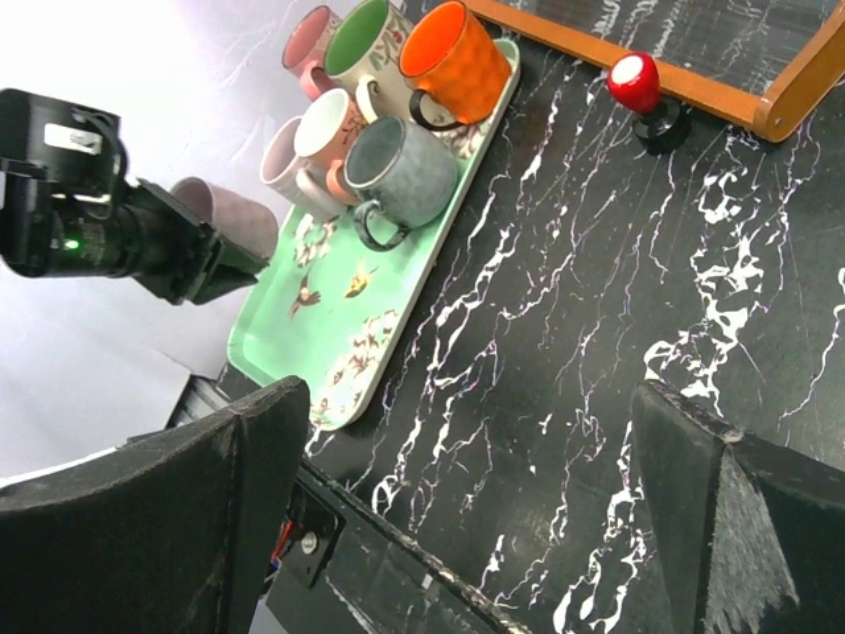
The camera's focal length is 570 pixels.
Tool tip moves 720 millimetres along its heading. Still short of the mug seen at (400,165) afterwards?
no
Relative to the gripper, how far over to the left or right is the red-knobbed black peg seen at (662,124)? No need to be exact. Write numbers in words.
one hundred thirty-eight millimetres right
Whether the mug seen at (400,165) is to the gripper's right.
no
